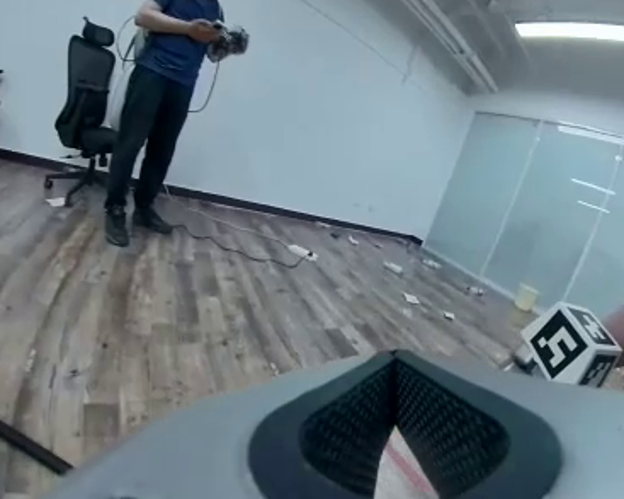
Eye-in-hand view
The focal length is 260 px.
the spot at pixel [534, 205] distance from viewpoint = 7 ft
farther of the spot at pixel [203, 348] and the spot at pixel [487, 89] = the spot at pixel [487, 89]
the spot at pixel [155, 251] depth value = 4 ft
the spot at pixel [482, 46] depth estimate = 8 ft
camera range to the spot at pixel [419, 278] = 7 ft
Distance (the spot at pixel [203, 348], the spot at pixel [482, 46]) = 14 ft
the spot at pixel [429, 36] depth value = 8 ft
